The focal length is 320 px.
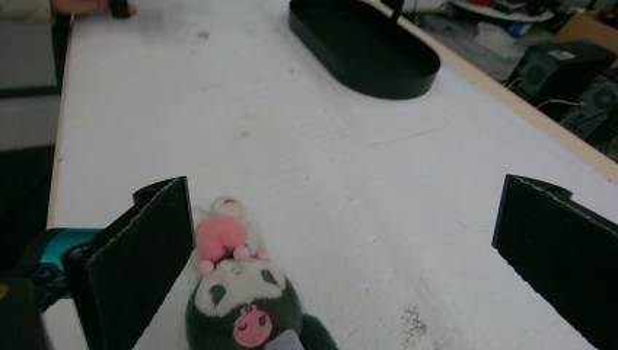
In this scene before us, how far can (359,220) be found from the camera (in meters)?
0.265

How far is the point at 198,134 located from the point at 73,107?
5.48 inches

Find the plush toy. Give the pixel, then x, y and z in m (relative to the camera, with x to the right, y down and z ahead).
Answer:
[241, 290], at (-0.034, 0.058, 0.159)

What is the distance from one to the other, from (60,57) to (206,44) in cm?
20.0

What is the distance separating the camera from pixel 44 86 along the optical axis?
4.319ft

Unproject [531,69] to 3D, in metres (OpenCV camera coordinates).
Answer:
(0.980, -0.464, 1.385)

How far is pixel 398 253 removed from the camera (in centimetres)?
24.7

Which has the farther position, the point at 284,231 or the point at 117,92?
the point at 117,92

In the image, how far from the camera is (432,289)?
22.9cm

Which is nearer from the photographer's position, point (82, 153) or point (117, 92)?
point (82, 153)

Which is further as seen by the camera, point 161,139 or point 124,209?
point 161,139

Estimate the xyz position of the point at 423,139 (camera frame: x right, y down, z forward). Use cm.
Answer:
(12.6, -3.9, 35.0)

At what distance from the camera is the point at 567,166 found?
0.343 meters

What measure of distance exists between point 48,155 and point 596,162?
28.06 inches

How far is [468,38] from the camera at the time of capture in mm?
2304

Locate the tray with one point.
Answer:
(379, 72)

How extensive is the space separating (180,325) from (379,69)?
1.298ft

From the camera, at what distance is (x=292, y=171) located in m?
0.295

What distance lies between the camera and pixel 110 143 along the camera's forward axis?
29.6cm
